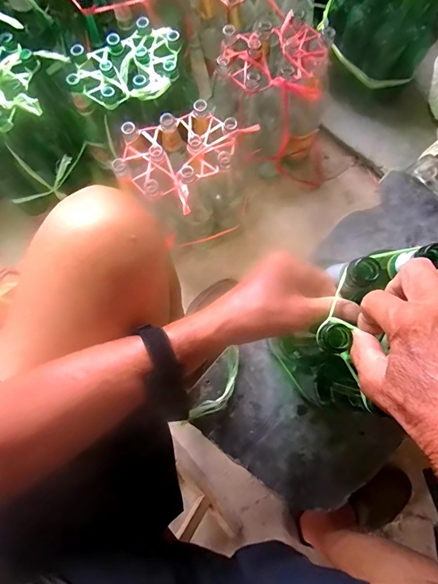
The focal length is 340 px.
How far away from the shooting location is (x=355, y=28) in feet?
2.541

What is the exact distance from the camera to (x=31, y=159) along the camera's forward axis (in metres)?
0.725

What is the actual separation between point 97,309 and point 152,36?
2.044 feet

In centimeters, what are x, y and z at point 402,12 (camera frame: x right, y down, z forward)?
(36.6, -56.0, 68.7)

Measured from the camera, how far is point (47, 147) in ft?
2.394

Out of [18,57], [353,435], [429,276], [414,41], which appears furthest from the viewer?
[414,41]

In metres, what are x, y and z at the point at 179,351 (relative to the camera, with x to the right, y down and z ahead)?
(-0.034, 0.051, 0.294)

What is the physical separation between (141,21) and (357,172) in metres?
0.583

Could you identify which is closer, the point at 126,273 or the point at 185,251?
the point at 126,273

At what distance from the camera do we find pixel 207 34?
31.51 inches

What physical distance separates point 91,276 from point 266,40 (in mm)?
643

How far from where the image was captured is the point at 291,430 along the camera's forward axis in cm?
53.5

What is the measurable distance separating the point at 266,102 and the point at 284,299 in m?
0.585

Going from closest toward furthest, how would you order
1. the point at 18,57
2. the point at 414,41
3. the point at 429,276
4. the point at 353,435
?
1. the point at 429,276
2. the point at 353,435
3. the point at 18,57
4. the point at 414,41

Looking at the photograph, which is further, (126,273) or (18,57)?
(18,57)

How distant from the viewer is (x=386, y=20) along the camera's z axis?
2.405 ft

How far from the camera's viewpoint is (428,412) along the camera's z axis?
0.211 m

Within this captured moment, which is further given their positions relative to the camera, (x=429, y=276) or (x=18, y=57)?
(x=18, y=57)

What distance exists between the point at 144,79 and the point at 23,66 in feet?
0.759

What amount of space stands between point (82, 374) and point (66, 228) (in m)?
0.121

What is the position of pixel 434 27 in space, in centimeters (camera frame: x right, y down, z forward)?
(44.9, -55.2, 71.6)

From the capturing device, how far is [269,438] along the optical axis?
0.534m

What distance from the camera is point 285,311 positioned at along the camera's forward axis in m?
0.314
